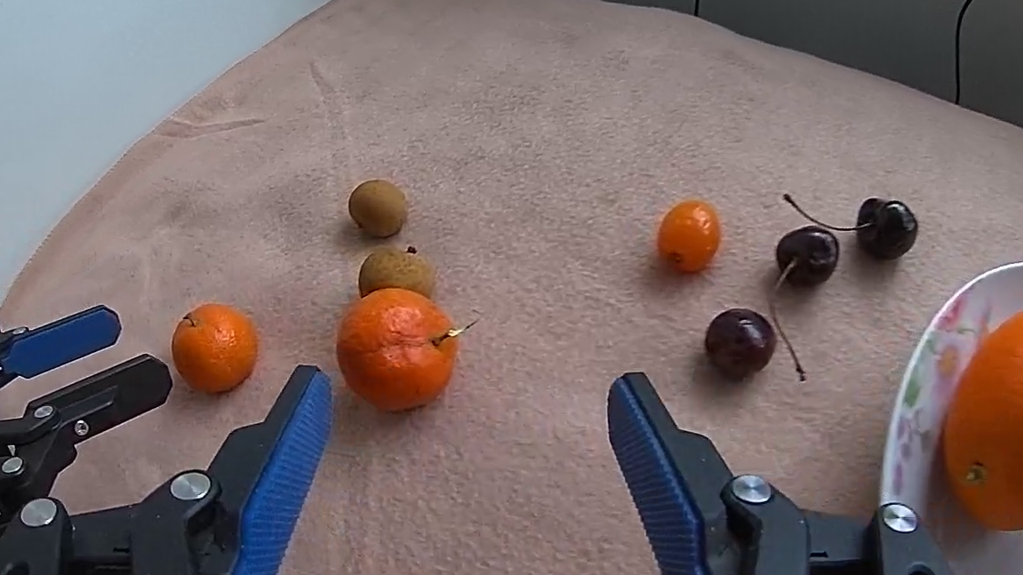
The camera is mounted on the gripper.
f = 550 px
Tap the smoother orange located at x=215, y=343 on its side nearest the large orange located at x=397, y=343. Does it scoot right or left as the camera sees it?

Left.

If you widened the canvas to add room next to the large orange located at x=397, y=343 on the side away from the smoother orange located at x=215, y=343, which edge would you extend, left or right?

Right.

